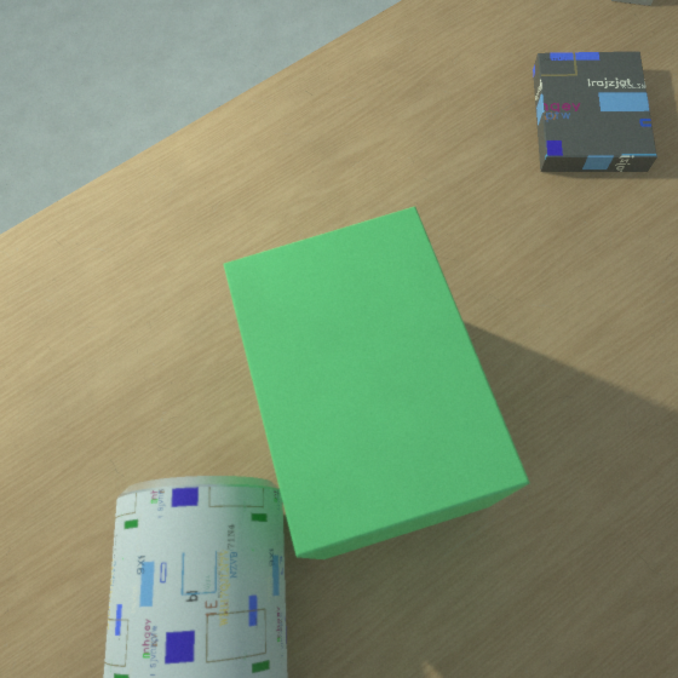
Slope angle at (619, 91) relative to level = 0 degrees
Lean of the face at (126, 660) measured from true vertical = 61 degrees
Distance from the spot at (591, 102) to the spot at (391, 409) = 0.262 meters
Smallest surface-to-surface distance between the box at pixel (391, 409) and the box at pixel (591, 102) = 0.119 meters
